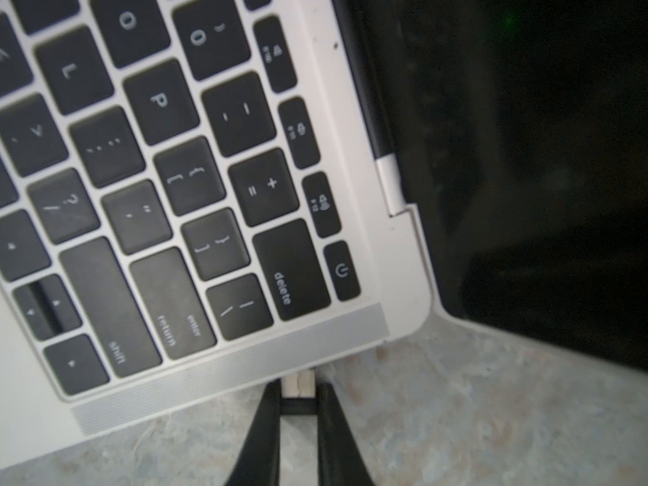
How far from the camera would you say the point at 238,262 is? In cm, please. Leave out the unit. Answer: 8.1
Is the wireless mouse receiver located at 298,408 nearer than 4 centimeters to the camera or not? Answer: No
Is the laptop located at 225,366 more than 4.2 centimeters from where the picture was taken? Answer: Yes
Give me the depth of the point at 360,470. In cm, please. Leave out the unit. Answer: 6.8
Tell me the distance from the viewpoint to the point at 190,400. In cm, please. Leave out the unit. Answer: 8.9
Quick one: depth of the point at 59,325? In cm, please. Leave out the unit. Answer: 7.8
